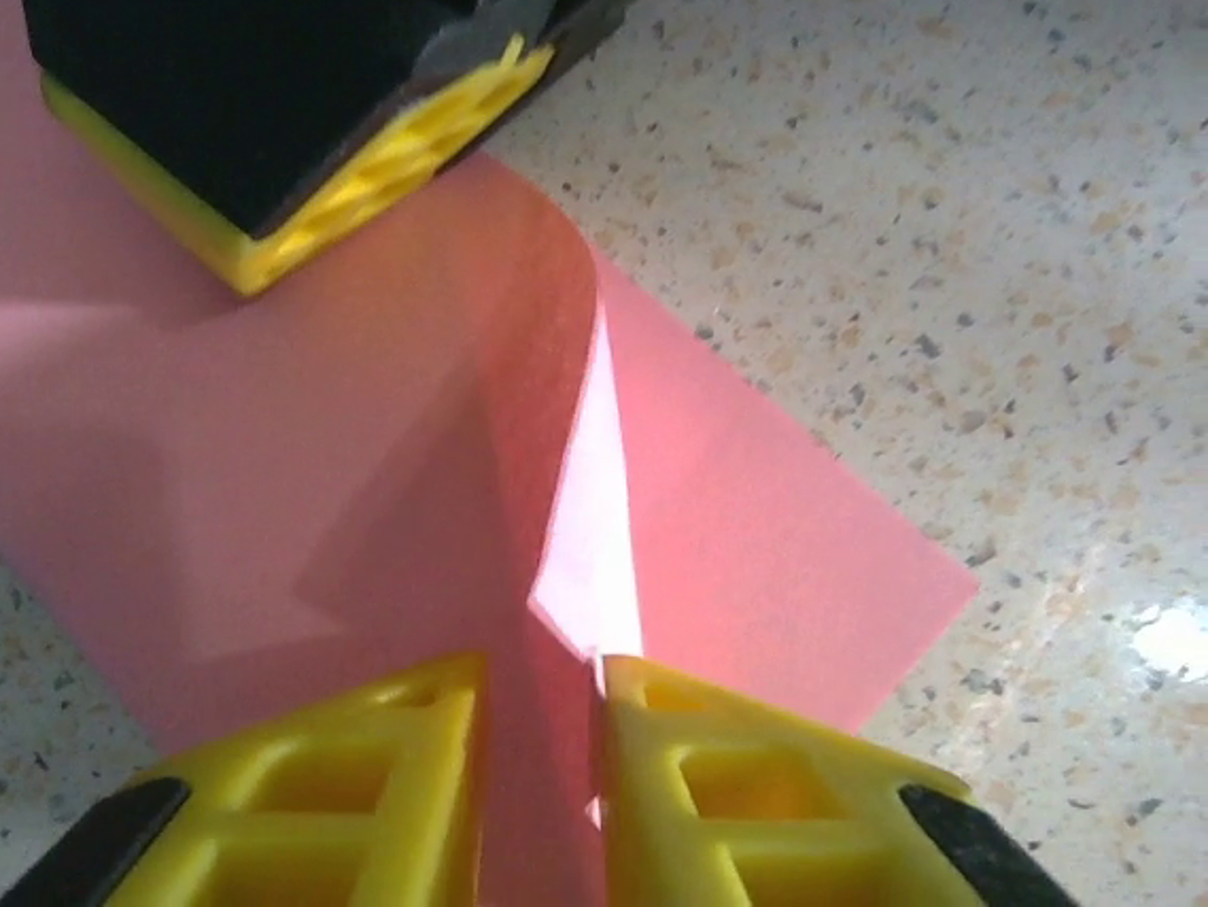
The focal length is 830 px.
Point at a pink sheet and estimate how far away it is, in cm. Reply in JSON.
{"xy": [455, 440], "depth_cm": 12.6}
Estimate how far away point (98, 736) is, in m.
0.12
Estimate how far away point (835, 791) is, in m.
0.06
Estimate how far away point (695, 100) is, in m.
0.14
